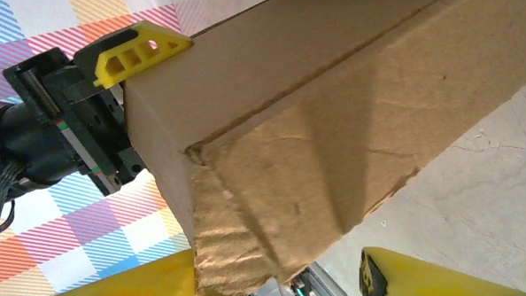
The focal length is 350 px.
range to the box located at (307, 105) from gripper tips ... 4 centimeters
